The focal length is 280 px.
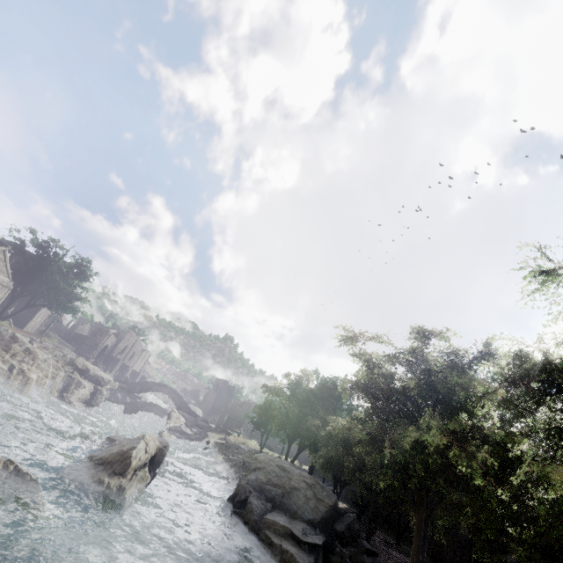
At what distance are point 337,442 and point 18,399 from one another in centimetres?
2615

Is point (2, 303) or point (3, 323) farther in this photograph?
point (2, 303)

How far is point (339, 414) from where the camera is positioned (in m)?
28.8

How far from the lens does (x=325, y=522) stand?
17.5 m

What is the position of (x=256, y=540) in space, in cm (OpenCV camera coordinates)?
(-135, 1391, 1511)

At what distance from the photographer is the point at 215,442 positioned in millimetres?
40812

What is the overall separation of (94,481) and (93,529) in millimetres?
1810

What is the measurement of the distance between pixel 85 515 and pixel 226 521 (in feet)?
27.5

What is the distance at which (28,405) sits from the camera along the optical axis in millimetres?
23391

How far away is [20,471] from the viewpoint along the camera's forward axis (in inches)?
430

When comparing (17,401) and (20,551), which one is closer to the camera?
(20,551)

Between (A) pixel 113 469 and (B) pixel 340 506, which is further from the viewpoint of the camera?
(B) pixel 340 506

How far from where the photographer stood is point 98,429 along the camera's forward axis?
27125 mm

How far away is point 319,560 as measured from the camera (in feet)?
46.1

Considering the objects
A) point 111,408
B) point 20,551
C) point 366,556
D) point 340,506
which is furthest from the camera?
point 111,408

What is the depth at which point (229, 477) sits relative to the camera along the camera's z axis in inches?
1006

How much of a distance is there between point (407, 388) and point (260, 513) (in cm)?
1165

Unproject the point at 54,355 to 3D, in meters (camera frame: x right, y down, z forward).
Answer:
(-28.37, 9.31, 35.25)

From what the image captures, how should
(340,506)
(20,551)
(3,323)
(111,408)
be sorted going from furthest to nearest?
(3,323), (111,408), (340,506), (20,551)

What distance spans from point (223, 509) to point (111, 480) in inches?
361

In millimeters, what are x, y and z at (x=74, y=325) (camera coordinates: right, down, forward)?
(-45881, 9644, 62344)

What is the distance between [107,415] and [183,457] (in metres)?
12.5

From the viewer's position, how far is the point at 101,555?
11.0 m
